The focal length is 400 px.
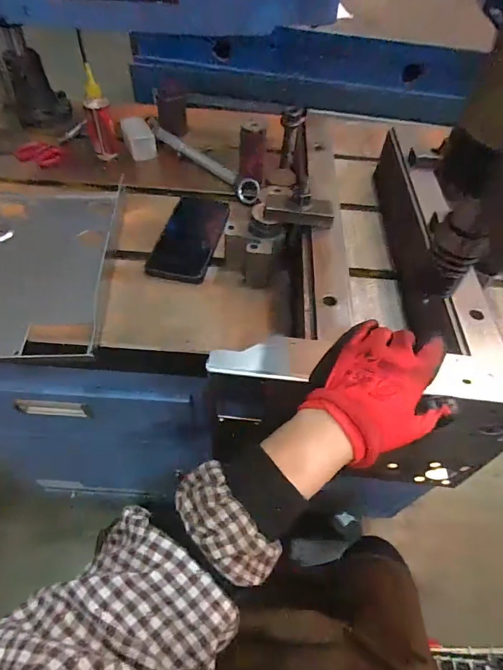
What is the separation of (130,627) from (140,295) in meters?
0.366

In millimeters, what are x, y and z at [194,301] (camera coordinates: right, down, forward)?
(-73, -43, 509)

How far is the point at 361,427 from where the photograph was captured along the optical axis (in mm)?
288

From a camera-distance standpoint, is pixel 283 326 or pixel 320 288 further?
pixel 283 326

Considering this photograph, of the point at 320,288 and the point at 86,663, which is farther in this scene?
the point at 320,288

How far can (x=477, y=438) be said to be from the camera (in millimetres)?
397

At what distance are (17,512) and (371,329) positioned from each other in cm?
98.7

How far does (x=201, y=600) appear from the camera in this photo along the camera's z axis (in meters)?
0.235

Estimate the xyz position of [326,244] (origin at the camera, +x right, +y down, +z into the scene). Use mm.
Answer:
(86, -105, 458)

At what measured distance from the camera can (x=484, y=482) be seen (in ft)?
3.941

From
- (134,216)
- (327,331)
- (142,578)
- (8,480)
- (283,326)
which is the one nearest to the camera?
(142,578)

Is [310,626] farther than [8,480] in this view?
No

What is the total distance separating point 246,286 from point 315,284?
4.48 inches

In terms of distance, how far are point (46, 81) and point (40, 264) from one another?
1.388ft

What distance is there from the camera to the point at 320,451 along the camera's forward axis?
28.6cm

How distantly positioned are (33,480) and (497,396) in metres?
0.993

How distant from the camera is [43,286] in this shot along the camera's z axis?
596 millimetres

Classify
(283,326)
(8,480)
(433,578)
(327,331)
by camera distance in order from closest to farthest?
(327,331) → (283,326) → (8,480) → (433,578)

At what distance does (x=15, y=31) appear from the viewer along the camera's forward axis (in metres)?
0.690

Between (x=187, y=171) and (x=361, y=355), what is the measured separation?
0.527 meters

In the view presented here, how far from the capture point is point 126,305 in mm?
498

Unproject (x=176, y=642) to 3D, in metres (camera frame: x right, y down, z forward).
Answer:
(-0.044, 0.179, 0.232)

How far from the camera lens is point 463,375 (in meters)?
0.354
